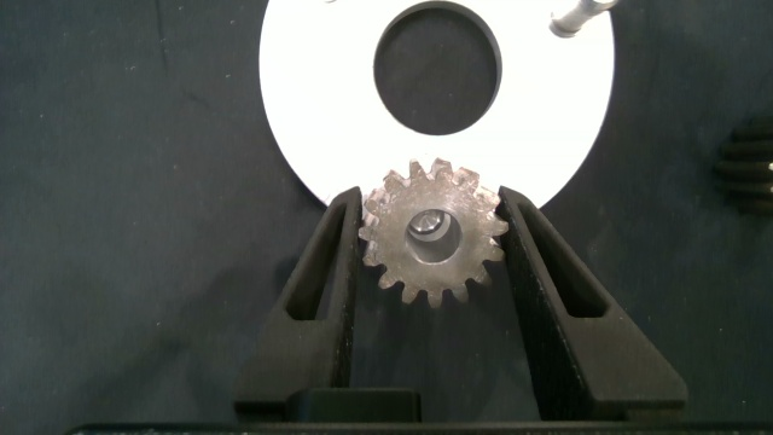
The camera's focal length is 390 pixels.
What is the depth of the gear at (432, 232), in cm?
11.1
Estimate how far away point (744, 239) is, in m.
0.168
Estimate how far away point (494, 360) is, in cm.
17.4
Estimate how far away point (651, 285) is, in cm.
17.0
